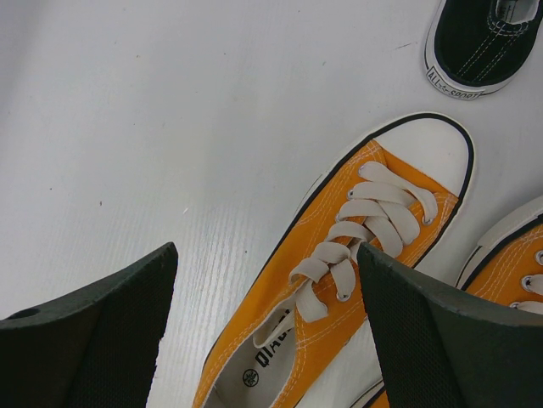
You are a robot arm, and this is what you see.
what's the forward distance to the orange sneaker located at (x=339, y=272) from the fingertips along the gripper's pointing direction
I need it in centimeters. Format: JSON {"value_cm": 0.7}
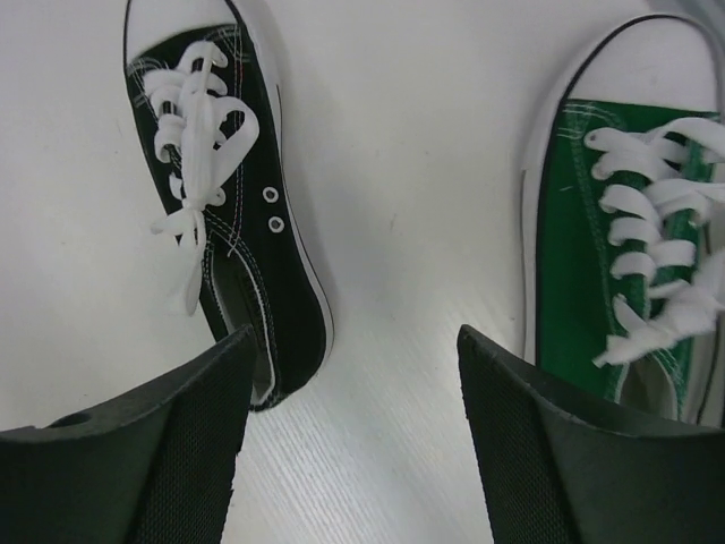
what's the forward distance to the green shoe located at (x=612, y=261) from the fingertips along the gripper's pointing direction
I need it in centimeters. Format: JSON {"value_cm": 5.4}
